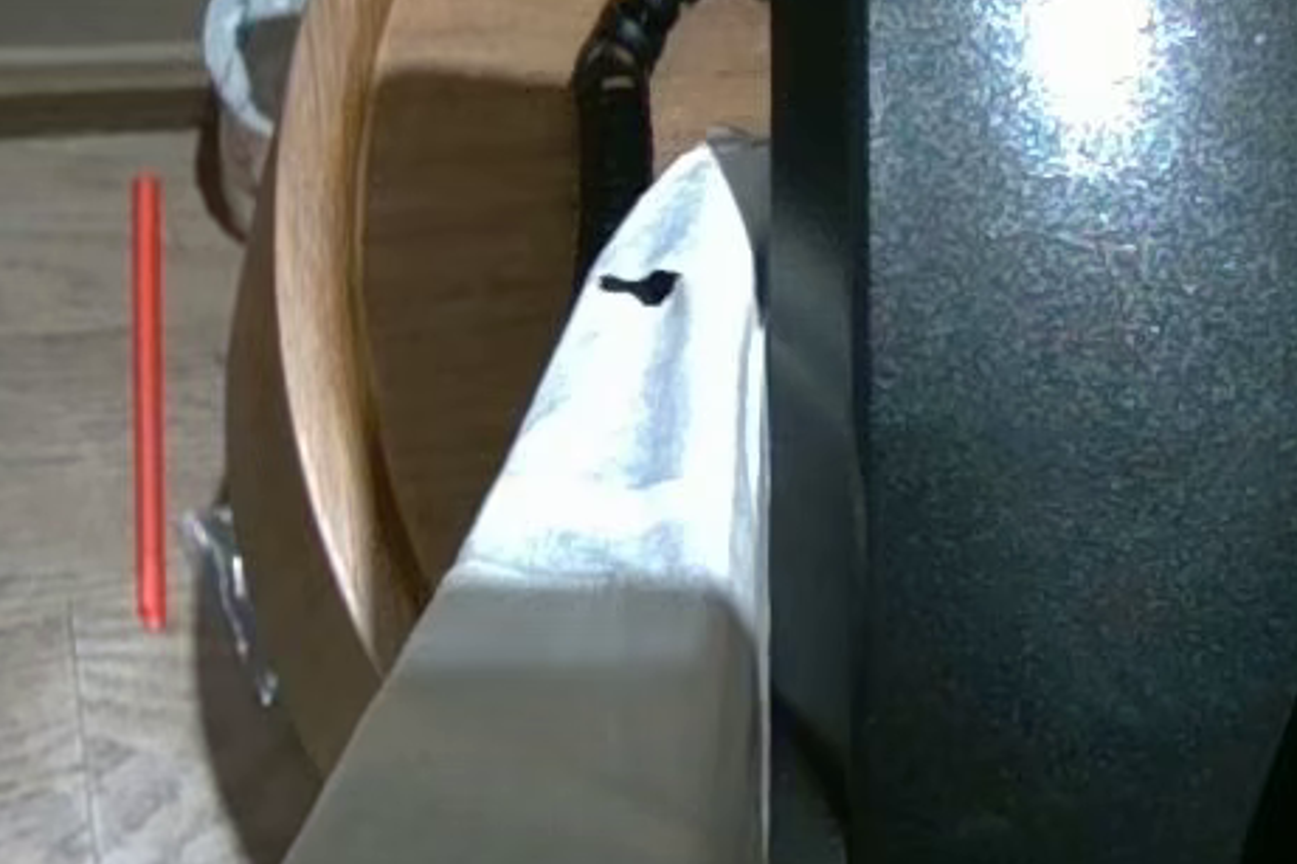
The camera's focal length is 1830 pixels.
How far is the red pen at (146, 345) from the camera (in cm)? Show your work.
True size: about 23.6 cm
Opposite edges: (145, 175), (150, 628)
Size in pixels = sqrt((150 - 145)^2 + (628 - 175)^2) = 453 px
Depth = focal length * true size / size in pixels = 1830 * 23.6 / 453 = 95.3 cm
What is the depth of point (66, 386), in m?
0.893
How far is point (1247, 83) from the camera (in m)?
0.096
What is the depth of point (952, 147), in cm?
9.3
